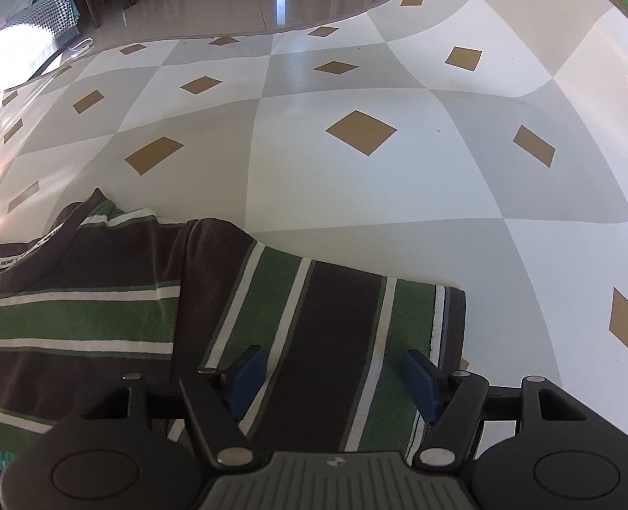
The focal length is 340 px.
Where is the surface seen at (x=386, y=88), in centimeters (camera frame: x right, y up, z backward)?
(7.2, 17.1, -31.8)

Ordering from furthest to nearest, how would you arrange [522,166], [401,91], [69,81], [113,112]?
[69,81]
[113,112]
[401,91]
[522,166]

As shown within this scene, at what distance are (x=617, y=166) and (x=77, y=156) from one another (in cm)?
56.2

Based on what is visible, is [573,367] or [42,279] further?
[42,279]

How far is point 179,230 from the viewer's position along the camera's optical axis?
0.196 metres

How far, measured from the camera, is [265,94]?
345mm

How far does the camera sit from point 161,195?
0.739 feet

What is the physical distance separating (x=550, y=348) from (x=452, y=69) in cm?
36.2

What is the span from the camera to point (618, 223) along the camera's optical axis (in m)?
0.218

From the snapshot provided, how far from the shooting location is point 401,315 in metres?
0.174

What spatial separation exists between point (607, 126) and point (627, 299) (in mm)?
188

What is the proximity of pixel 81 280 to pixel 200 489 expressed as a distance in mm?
186

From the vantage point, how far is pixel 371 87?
0.335 meters

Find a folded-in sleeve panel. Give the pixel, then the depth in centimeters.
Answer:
(332, 323), 17.3 centimeters

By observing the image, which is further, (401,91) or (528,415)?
(401,91)

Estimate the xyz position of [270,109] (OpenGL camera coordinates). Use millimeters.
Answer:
(-40, 130, -286)

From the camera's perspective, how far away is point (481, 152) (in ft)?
0.828

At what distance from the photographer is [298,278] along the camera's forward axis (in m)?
0.188

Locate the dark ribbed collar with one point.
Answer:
(32, 241)
